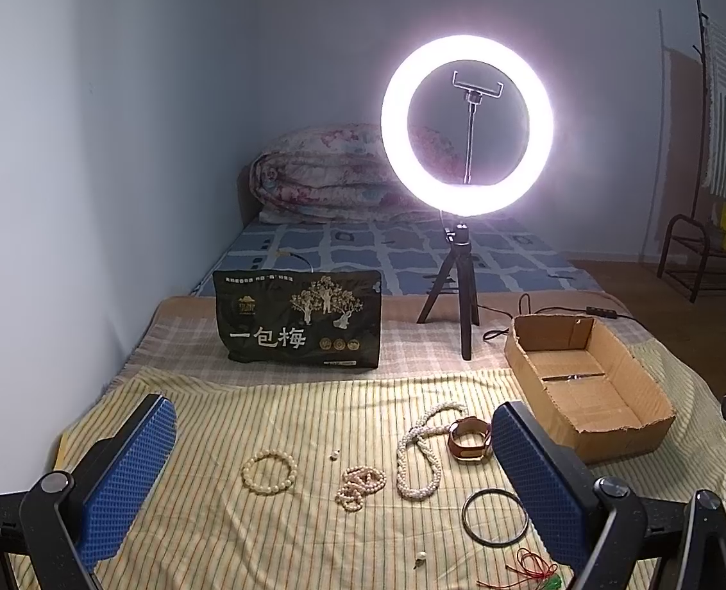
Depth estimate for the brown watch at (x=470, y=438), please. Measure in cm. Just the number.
44.3
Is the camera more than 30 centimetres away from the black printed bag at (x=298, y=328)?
Yes
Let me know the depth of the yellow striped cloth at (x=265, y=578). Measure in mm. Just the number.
273
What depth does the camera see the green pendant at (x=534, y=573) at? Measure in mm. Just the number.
271
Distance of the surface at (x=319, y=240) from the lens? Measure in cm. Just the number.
115.7
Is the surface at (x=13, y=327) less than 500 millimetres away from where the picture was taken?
Yes
